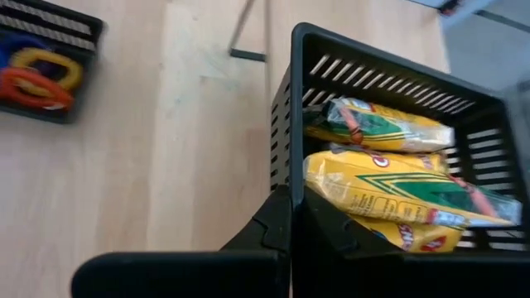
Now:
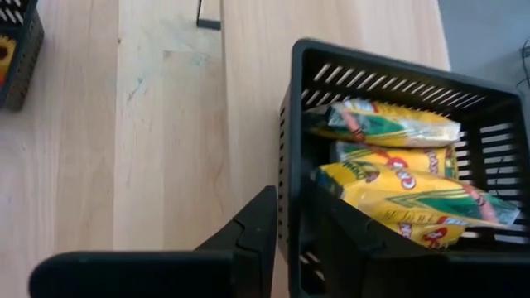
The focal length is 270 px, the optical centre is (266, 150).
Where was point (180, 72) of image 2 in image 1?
[213, 95]
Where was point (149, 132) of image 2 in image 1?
[183, 148]
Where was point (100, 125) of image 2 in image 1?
[141, 139]
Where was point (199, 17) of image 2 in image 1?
[233, 47]
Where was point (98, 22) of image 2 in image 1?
[144, 49]
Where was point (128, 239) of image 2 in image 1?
[160, 245]
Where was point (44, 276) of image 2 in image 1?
on the gripper
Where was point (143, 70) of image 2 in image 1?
[181, 92]
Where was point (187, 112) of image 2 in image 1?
[217, 131]
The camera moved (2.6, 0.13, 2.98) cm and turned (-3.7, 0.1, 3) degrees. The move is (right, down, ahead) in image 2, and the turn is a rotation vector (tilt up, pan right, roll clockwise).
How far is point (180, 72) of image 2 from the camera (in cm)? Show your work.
In image 1: (213, 95)
Lens distortion: small
Corrected for the turn = (213, 95) rotated by (3.7, -0.1, -3) degrees = (208, 79)
Disparity in x = 208 − 180 = 28 px
Pixels from centre = 208 − 266 = -58 px
Depth = (focal length × move right − pixels from centre × move ahead) / disparity = (270 × 2.6 − (-58) × 2.98) / 28 = (702 − (-172.84)) / 28 = 874.84 / 28 = 31.2 cm
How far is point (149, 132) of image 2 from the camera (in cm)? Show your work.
In image 1: (183, 148)
Lens distortion: small
Corrected for the turn = (183, 148) rotated by (3.7, -0.1, -3) degrees = (182, 135)
Disparity in x = 182 − 149 = 33 px
Pixels from centre = 182 − 266 = -84 px
Depth = (focal length × move right − pixels from centre × move ahead) / disparity = (270 × 2.6 − (-84) × 2.98) / 33 = (702 − (-250.32)) / 33 = 952.32 / 33 = 28.9 cm
